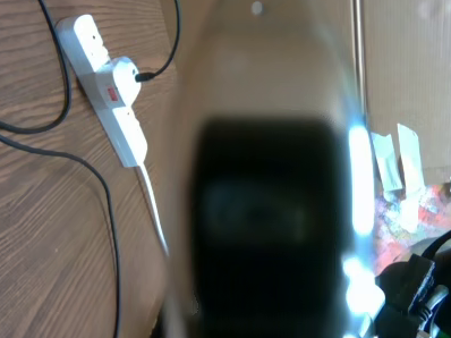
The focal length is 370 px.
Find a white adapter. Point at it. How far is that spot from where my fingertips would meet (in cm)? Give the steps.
Where the fingertips would meet: at (261, 320), depth ≈ 9.5 cm
White adapter: at (107, 76), depth ≈ 43.9 cm
Forward = object depth − fingertip depth = 43.9 − 9.5 = 34.4 cm
Right of the fingertips ≈ -18.8 cm
Down from the fingertips ≈ -16.9 cm
Distance = √(forward² + right² + down²) = √(34.4² + (-18.8)² + (-16.9)²) = 42.7 cm
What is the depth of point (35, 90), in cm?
36.5
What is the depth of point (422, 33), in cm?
86.4
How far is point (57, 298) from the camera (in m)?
0.358
